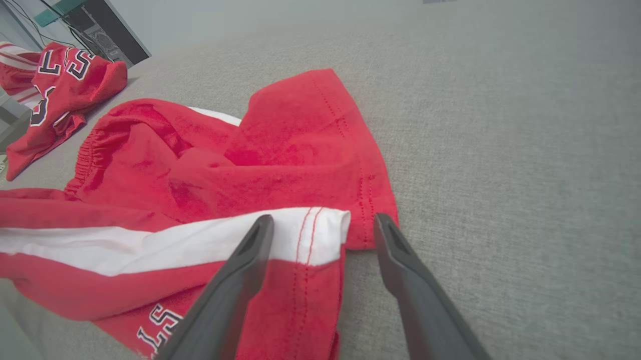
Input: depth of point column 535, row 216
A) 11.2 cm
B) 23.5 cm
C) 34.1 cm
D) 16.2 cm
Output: A
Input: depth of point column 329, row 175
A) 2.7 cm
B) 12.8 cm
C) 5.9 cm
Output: B
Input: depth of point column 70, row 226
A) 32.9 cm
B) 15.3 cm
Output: B
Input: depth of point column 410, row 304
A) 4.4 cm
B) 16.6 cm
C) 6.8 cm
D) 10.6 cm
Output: C
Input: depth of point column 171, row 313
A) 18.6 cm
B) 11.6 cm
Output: B
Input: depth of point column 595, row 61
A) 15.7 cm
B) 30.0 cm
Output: A
